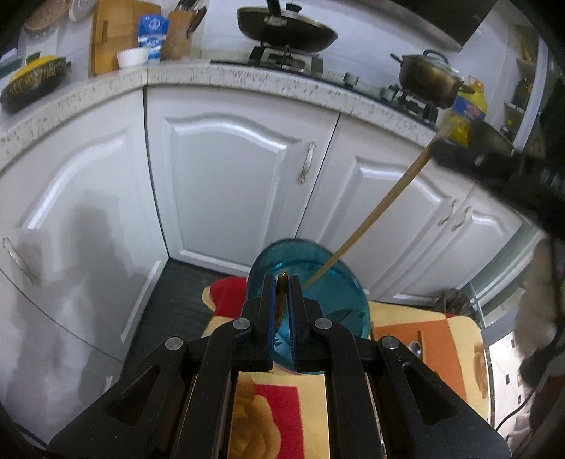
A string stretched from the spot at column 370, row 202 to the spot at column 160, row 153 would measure twenty-two inches.
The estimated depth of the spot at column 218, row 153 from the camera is nineteen inches.
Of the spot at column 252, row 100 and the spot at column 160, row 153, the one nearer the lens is the spot at column 252, row 100.
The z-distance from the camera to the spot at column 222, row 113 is sixteen inches.
